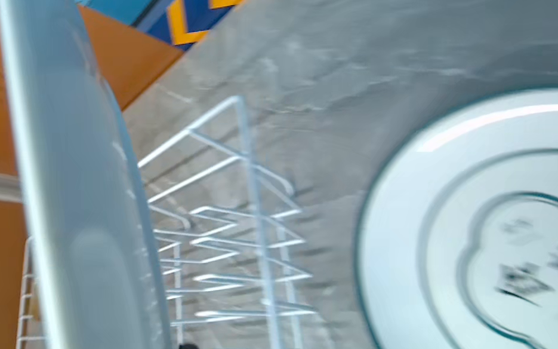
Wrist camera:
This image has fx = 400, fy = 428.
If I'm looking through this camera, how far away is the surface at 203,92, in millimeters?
495 mm.
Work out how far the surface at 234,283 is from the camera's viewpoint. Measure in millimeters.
405 mm.
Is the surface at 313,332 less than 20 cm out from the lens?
No.
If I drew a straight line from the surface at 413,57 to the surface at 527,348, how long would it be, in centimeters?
18.2 cm.
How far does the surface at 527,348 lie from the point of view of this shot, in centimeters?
24.7 cm.
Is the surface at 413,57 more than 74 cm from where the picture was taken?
No.
